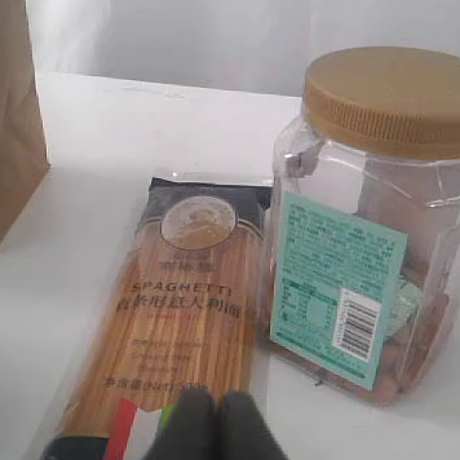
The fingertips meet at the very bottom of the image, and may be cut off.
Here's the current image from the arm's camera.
To line up with the spaghetti packet seen at (176, 331), the gripper must shift left.
To line up with the jar seen at (389, 163), the gripper must shift right.
To line up with the green label seen at (340, 260), the gripper must shift right.
Measured along the approach axis, the fingertips are short of the spaghetti packet seen at (176, 331) by 21.2 centimeters.
In the wrist camera image, pointing straight at the jar seen at (389, 163) requires the gripper to move up.
